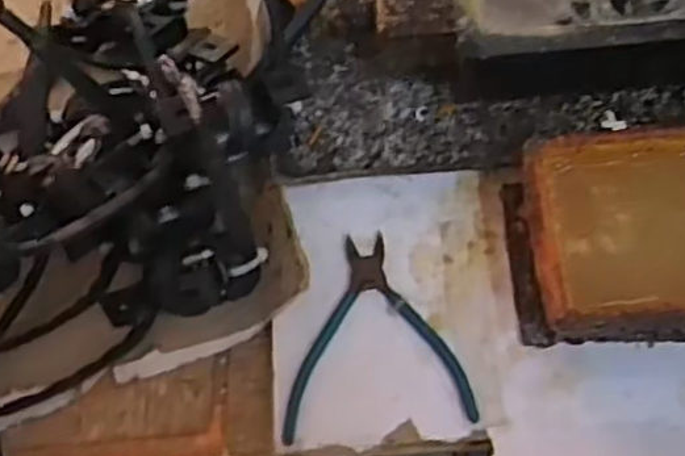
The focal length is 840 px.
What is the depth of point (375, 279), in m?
0.58
